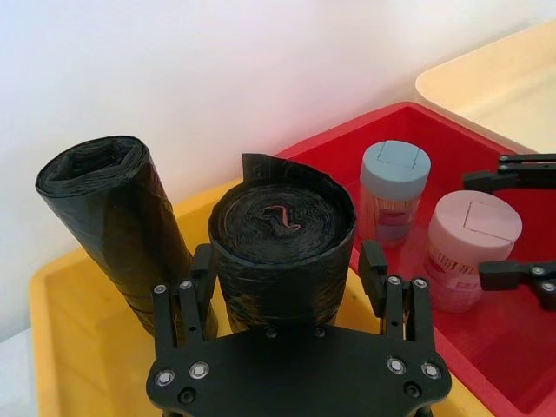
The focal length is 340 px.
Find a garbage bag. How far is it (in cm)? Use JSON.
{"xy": [281, 234], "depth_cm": 10.8}
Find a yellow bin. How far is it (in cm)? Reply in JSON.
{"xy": [52, 299], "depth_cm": 21.9}
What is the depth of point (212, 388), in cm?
9.9
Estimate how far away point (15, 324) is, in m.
0.267
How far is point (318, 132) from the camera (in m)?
0.356
